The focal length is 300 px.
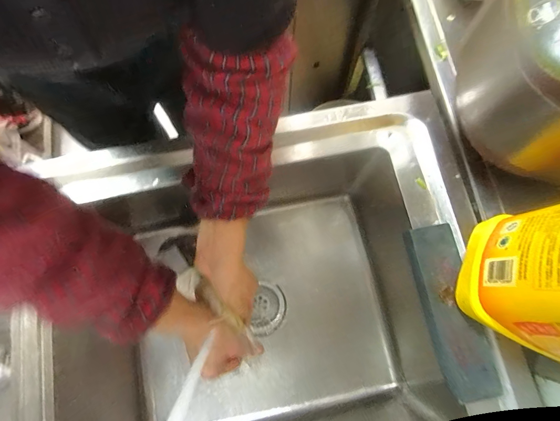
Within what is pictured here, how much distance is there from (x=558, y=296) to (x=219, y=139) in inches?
12.54

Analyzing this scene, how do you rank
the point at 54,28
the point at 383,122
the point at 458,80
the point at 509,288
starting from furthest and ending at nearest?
1. the point at 383,122
2. the point at 458,80
3. the point at 509,288
4. the point at 54,28

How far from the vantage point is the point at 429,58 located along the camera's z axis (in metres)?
0.47

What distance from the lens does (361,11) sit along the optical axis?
0.69 meters

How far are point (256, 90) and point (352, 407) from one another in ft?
1.97

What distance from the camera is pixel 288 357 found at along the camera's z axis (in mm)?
627

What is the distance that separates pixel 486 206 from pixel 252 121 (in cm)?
33.4

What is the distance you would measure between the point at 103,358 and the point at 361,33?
86.5 cm

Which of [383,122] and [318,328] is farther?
[318,328]

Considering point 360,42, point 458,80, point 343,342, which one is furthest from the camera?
point 360,42

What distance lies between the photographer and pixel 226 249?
353 mm

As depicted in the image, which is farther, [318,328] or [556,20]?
[318,328]

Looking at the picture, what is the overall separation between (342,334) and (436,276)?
0.32 meters

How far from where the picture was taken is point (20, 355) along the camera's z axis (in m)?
0.37

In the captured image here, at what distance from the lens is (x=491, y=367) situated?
0.35m

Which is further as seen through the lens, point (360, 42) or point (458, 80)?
point (360, 42)

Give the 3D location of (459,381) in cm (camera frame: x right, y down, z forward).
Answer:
(20.8, 19.7, 34.8)

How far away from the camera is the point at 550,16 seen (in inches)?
9.84

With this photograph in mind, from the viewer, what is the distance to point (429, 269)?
374 mm

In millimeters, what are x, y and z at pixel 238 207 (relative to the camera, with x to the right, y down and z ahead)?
(-46, -4, 328)

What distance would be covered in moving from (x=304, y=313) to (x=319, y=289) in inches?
2.41

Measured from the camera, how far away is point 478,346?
13.85 inches

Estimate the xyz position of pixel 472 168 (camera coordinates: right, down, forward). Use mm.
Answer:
(270, -59, 423)
